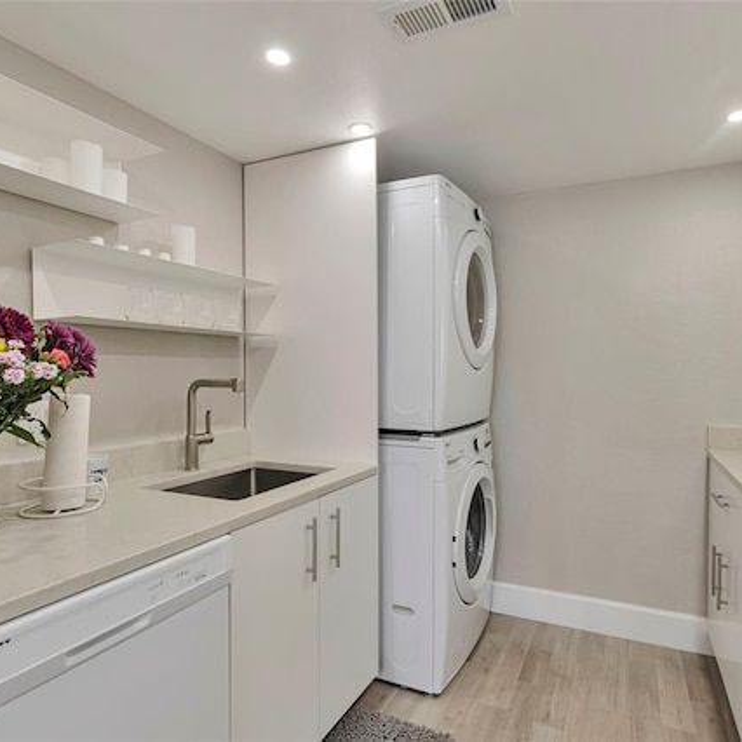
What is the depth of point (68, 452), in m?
1.346
